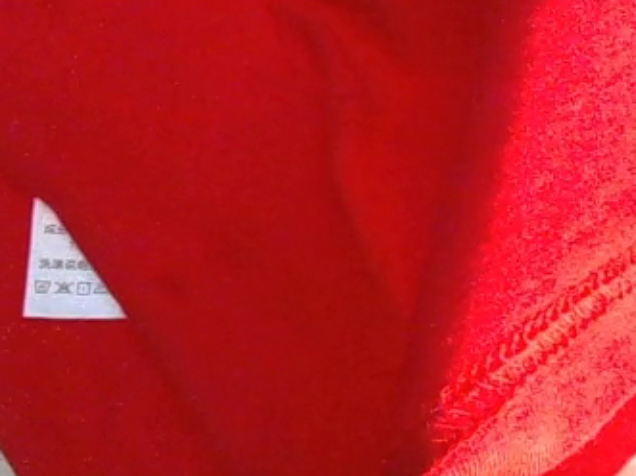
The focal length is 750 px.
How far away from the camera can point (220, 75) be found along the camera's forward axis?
188 mm

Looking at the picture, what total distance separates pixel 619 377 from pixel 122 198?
121 mm

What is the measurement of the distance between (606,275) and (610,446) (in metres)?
0.041

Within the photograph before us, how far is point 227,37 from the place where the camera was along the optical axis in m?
0.189

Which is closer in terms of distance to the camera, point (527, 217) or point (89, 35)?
point (527, 217)

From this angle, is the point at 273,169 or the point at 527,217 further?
the point at 273,169

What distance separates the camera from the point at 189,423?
17.4 centimetres

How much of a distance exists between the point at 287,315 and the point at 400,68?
65 millimetres

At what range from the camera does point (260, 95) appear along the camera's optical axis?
186mm

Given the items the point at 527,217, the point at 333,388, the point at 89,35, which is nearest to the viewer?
the point at 527,217

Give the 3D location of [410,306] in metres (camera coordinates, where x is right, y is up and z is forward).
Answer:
(0.021, -0.015, 0.167)

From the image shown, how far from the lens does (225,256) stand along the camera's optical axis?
0.588 feet

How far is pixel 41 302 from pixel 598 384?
13.0 centimetres

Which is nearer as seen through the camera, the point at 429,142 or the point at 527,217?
the point at 527,217

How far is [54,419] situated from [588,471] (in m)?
0.123

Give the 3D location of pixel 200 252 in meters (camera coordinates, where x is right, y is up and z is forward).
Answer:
(-0.027, -0.004, 0.180)

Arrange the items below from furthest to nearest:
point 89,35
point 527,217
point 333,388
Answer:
point 89,35, point 333,388, point 527,217

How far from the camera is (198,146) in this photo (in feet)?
0.606

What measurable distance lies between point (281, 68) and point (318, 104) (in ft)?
0.044

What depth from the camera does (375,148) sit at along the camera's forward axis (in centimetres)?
17.8

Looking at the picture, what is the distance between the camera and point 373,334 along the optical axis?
6.71 inches

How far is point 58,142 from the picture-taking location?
0.188 m

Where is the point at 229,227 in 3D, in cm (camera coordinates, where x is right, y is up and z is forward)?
(-2.1, 0.2, 18.0)
